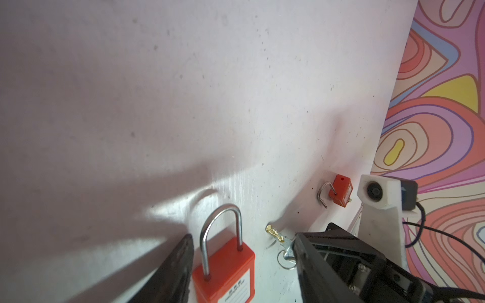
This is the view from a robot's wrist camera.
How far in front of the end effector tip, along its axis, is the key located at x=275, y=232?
5.5 cm.
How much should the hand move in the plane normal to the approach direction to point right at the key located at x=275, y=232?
Right: 3.3 cm, then down: 6.0 cm.
